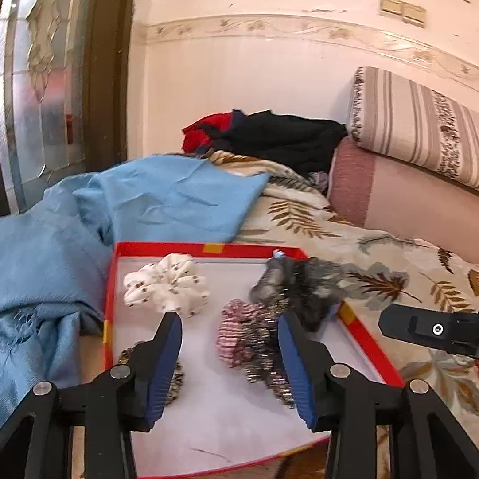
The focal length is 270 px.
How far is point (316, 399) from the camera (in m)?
0.066
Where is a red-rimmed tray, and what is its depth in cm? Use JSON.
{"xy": [224, 422], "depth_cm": 18.6}
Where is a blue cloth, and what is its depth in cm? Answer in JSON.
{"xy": [2, 318], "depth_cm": 20.1}
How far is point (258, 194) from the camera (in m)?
0.580
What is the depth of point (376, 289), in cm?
38.2
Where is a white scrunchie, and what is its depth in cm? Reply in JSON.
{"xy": [167, 284], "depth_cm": 24.6}
